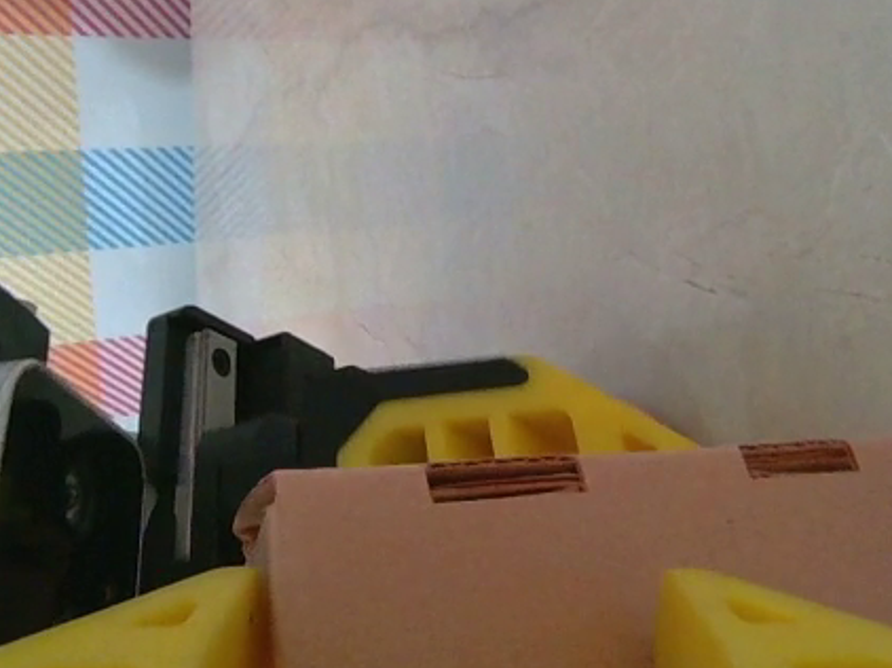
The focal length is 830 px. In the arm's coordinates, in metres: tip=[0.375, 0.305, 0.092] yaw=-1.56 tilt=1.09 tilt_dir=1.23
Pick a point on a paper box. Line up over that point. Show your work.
Paper box: pixel (800, 531)
Going straight down, the gripper lands at: (464, 614)
Gap right in the picture ≈ 0.006 m
Gap up in the picture ≈ 0.001 m
Picture right, in the arm's axes = (cos(yaw), sin(yaw)) = (cos(-1.56), sin(-1.56)) = (0.011, -1.000)
Picture up, in the arm's axes = (-sin(yaw), cos(yaw)) = (1.000, 0.011)
Move = gap right * picture right + gap up * picture up = 0.006 * (0.011, -1.000) + 0.001 * (1.000, 0.011) = (0.001, -0.006) m
Target = tip + move = (0.375, 0.305) + (0.001, -0.006) = (0.376, 0.299) m
Distance to move = sqrt(0.001^2 + (-0.006)^2) = 0.006 m
Lined up to begin with (within 0.02 m)? 0.006 < 0.02, so yes
